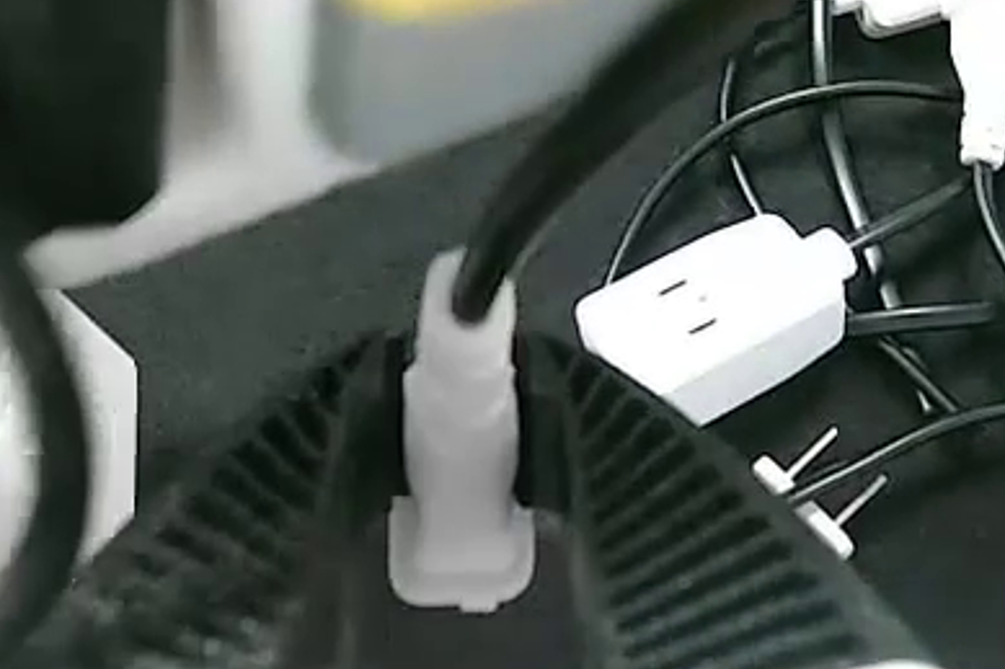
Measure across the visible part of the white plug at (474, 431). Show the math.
Physical size ≈ 1.2 cm
Edge pixels: (404, 431), (518, 431)
Size in the image = 518 - 404 = 114 px
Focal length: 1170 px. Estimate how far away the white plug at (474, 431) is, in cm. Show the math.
Distance from the camera = focal length * physical size / size in the image = 1170 * 1.2 / 114 = 12.3 cm
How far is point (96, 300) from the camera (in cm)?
25.9
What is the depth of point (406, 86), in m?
0.066
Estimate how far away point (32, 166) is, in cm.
6.0
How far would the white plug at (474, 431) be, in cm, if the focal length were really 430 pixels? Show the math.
Distance from the camera = focal length * physical size / size in the image = 430 * 1.2 / 114 = 4.5 cm
